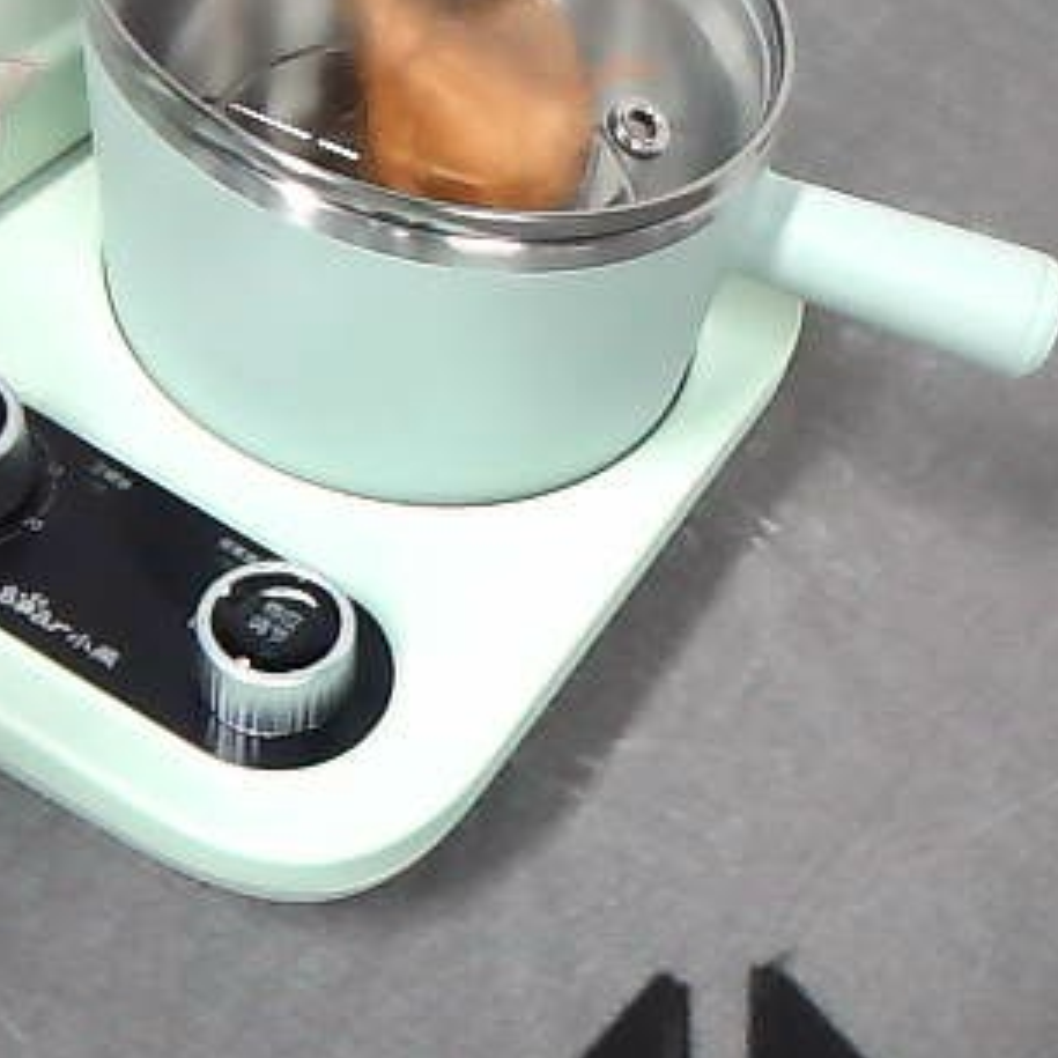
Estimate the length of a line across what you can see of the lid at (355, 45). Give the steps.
Real span ≈ 15.0 cm
Edges: (95, 45), (789, 45)
Span in pixels = 789 − 95 = 694 px
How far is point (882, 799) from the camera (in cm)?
43.9
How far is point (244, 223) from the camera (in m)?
0.32
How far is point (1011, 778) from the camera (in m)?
0.45
